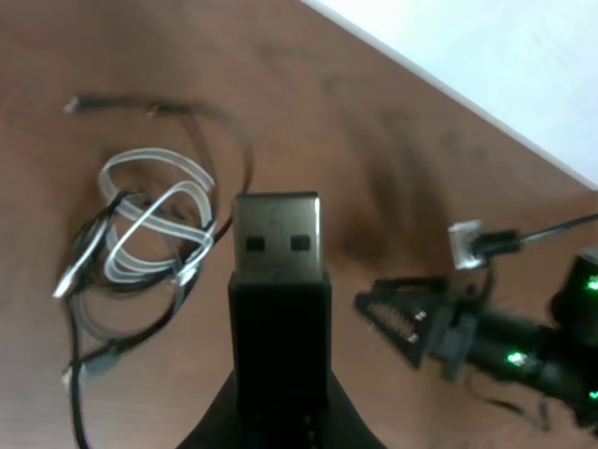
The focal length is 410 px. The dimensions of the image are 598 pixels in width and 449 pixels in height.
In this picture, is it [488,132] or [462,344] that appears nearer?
[462,344]

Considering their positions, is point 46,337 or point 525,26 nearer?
point 46,337

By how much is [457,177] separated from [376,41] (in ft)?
0.821

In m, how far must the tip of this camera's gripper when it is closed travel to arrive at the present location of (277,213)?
0.044

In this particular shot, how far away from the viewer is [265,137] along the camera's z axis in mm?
462

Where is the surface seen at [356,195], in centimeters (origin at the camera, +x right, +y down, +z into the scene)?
(7.5, -3.8, 53.1)

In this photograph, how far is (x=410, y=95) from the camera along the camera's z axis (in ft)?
2.042

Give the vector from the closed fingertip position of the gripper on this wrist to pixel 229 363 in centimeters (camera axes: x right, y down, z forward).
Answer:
(-6.5, 10.6, 30.9)

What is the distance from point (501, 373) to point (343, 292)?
0.199 m

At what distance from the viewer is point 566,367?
0.321 metres

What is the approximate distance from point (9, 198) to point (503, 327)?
1.374ft

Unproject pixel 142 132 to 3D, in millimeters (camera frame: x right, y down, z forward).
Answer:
(-150, -88, 383)

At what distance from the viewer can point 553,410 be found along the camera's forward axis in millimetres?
746

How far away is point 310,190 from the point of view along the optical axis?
1.601 ft

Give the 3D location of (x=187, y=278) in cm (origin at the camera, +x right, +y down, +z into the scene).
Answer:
(-10.9, 5.3, 39.0)

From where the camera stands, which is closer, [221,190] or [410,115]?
[221,190]

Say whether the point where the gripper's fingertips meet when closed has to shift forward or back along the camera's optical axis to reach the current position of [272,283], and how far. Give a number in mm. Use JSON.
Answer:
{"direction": "back", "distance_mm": 23}

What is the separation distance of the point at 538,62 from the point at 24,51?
633 millimetres

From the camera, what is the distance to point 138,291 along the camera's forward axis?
0.362 meters

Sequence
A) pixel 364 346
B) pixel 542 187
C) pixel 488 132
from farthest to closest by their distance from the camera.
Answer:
1. pixel 542 187
2. pixel 488 132
3. pixel 364 346

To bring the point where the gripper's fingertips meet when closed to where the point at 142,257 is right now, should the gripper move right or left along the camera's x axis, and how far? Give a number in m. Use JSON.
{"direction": "left", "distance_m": 0.140}

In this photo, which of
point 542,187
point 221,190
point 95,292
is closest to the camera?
point 95,292

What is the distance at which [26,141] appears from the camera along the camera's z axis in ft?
1.070

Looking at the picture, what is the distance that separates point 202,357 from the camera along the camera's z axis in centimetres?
38.9

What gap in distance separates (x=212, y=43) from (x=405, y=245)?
35.9 cm

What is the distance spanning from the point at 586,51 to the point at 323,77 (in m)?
0.357

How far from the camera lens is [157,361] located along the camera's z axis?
364mm
